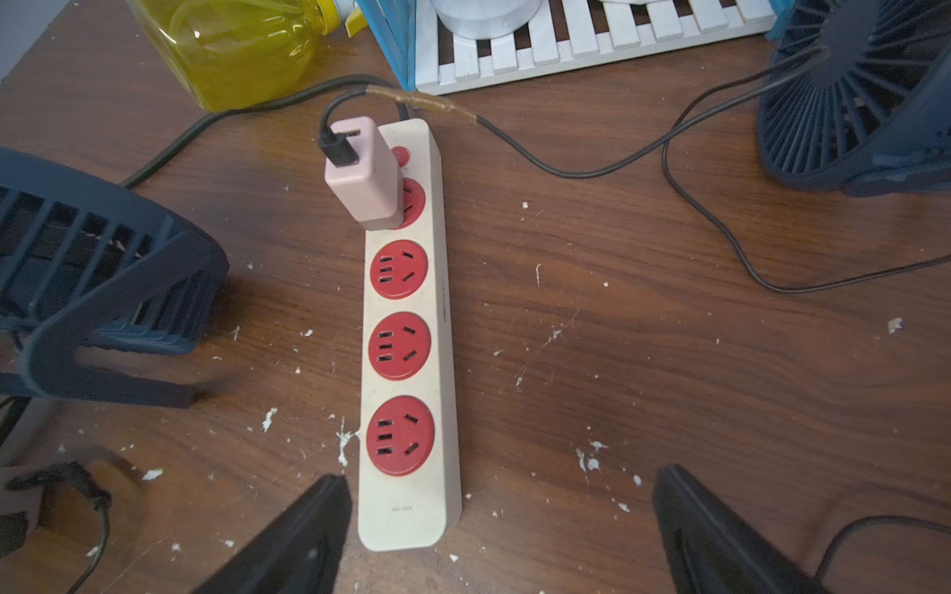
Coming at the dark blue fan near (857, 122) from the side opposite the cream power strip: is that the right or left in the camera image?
Right.

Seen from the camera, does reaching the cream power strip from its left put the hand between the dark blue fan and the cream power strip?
No.

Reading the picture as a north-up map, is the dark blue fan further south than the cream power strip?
No.

